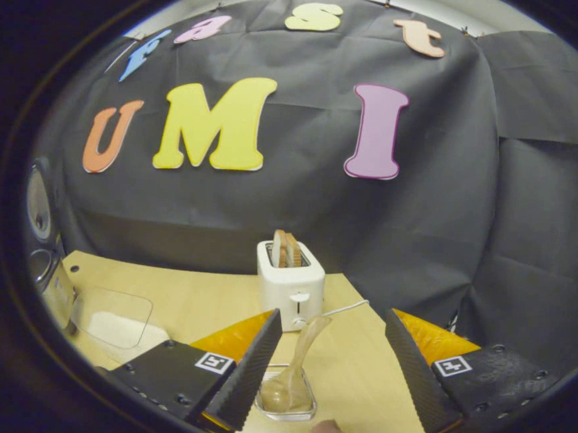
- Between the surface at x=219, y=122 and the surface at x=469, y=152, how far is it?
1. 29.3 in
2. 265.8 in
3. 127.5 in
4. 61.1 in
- 1
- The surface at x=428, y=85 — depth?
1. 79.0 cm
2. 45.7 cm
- 2
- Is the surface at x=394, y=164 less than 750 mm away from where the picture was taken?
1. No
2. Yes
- 2
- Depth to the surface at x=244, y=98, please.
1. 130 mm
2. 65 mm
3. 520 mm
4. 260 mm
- 3
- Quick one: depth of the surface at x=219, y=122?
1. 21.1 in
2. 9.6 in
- 1
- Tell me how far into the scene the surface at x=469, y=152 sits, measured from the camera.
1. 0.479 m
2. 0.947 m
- 1
